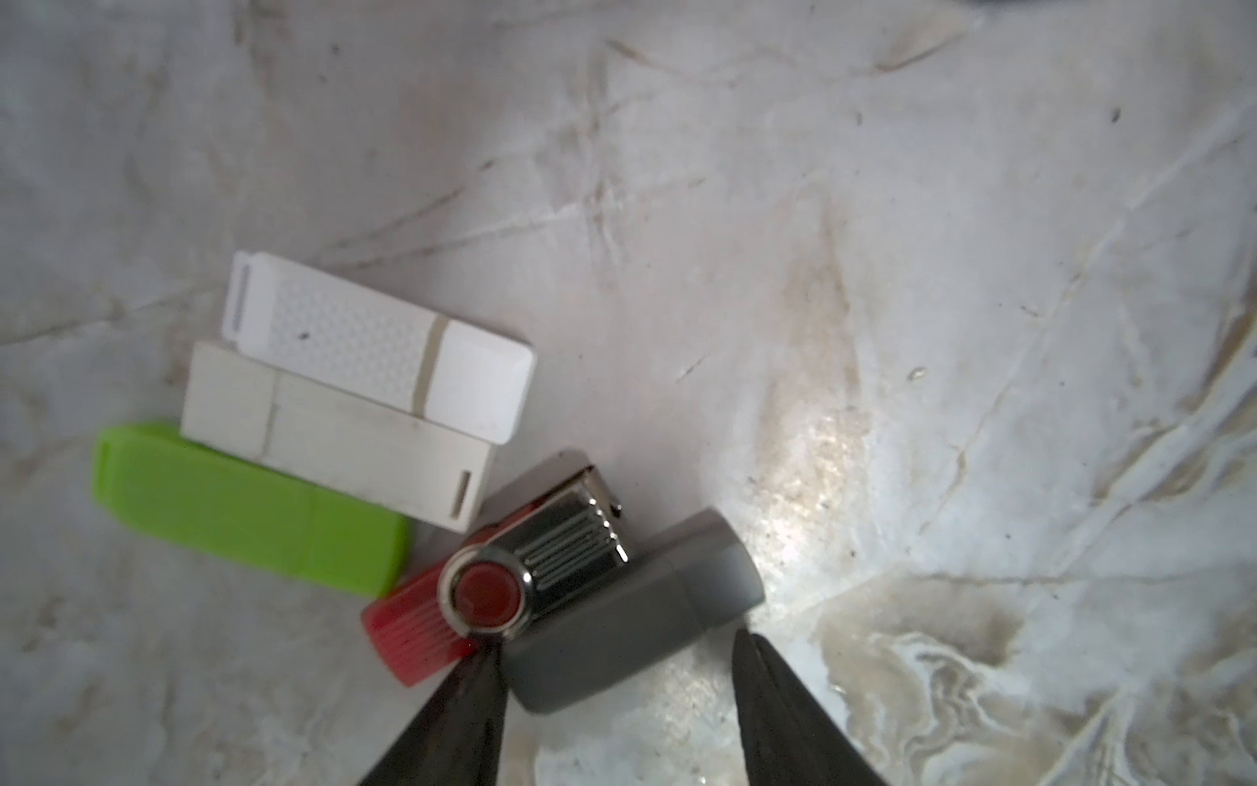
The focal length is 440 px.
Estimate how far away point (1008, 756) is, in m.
0.10
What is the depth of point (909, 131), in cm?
7.9
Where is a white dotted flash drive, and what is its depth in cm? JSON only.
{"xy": [325, 329], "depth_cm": 7.3}
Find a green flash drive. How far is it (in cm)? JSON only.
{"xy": [181, 492], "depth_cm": 7.5}
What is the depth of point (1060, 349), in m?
0.09
